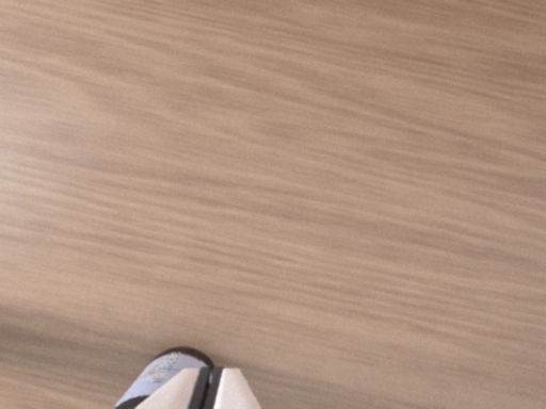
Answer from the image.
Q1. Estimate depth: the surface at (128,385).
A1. Approx. 33 centimetres

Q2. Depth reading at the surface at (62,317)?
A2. Approx. 33 centimetres

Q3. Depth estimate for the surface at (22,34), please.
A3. Approx. 34 centimetres

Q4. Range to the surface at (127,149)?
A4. Approx. 34 centimetres

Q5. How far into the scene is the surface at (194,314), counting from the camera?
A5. Approx. 33 centimetres

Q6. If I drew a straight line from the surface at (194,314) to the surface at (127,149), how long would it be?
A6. Approx. 15 centimetres

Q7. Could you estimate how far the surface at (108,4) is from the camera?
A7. Approx. 34 centimetres

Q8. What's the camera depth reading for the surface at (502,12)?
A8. Approx. 34 centimetres

